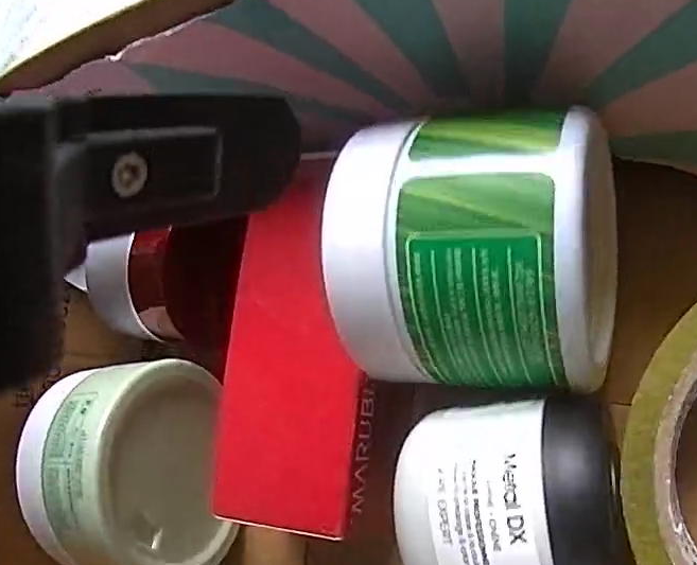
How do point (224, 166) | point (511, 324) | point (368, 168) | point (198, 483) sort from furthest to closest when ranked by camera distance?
point (198, 483)
point (368, 168)
point (511, 324)
point (224, 166)

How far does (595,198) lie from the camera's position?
12.7 centimetres

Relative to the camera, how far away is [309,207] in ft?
0.576

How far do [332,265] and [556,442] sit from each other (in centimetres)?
6.0

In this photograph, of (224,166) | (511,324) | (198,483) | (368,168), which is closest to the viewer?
(224,166)

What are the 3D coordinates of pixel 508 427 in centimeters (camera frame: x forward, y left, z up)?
(13.1, -3.4, -3.0)

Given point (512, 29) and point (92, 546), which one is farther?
point (92, 546)

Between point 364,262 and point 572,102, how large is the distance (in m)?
0.067

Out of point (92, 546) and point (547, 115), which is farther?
point (92, 546)

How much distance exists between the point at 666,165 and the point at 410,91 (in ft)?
0.240

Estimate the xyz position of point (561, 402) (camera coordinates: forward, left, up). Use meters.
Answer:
(0.131, -0.045, -0.025)

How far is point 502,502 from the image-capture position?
122 mm

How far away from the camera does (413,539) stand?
5.09 inches

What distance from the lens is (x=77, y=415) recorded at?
0.572 ft

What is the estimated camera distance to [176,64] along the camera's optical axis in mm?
165

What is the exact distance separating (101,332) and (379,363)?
12.6 cm

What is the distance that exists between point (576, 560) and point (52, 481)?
0.140m

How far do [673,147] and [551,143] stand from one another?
0.049m

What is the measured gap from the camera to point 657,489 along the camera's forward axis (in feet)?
0.382

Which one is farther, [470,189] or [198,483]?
[198,483]

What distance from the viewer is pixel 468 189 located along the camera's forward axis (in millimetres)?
127

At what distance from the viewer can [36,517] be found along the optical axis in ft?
0.553

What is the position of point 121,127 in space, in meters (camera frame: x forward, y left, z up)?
(0.076, 0.028, 0.020)
